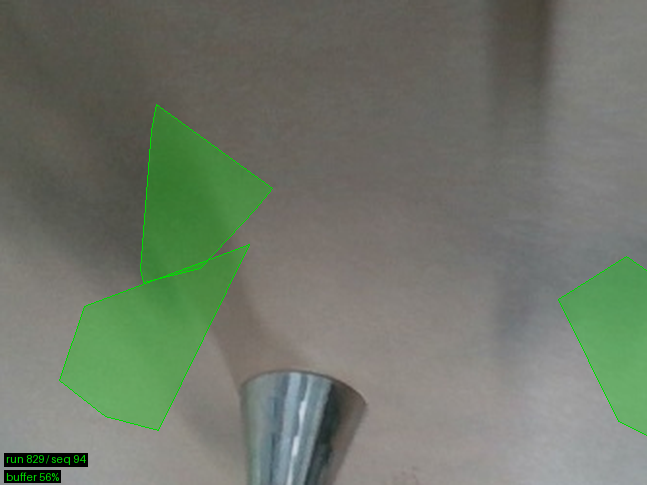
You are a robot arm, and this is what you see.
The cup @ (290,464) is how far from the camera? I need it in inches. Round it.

9 inches

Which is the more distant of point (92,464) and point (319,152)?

Point (92,464)

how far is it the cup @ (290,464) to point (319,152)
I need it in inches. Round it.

4 inches

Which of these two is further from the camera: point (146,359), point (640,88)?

Point (146,359)

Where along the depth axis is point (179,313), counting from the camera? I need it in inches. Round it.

8 inches

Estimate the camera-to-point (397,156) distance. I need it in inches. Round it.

6 inches

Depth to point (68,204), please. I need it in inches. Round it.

7 inches

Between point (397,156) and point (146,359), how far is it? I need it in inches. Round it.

5 inches

